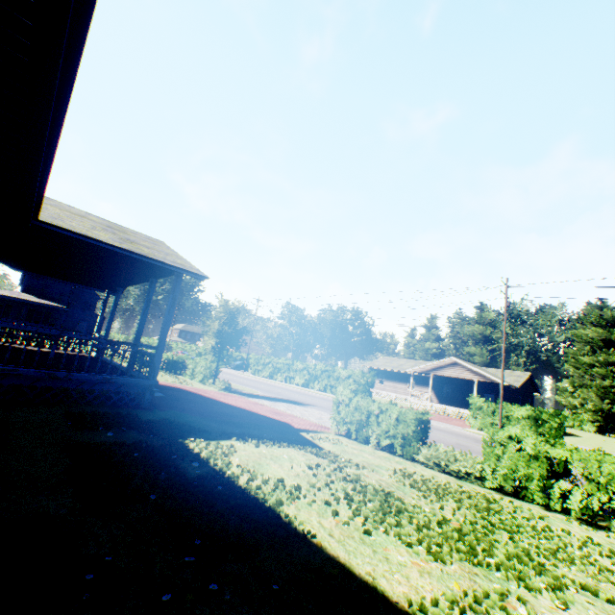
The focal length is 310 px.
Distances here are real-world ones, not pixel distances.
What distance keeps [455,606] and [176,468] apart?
13.1ft

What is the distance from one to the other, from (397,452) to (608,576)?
6.73 m

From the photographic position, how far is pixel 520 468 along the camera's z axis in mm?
8961

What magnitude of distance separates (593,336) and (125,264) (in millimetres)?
83320

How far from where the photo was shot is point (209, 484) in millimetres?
4602

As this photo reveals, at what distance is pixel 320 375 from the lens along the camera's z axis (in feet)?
127

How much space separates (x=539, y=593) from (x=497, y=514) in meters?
4.03

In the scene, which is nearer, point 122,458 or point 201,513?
point 201,513

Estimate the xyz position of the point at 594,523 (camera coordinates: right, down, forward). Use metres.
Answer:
(7.58, 5.70, 8.12)

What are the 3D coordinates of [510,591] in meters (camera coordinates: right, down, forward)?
(2.16, 3.02, 3.27)

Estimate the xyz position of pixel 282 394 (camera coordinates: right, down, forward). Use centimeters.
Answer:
(-224, 764, 2702)

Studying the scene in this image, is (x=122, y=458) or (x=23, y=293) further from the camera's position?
(x=23, y=293)

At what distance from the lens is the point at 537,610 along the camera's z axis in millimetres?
3029

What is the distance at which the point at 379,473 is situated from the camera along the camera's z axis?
8016mm

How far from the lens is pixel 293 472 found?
5.76 meters

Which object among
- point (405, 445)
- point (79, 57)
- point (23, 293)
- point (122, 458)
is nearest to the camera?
point (79, 57)

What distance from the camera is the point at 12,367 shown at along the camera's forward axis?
7.16m

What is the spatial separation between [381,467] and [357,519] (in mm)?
5133

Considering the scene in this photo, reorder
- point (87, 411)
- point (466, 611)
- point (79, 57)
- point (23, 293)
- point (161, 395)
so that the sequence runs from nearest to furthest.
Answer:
point (79, 57) < point (466, 611) < point (87, 411) < point (161, 395) < point (23, 293)

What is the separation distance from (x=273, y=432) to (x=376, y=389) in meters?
40.0

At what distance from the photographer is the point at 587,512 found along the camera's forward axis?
778cm

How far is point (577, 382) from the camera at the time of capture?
62312 mm

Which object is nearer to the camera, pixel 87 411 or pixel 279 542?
pixel 279 542
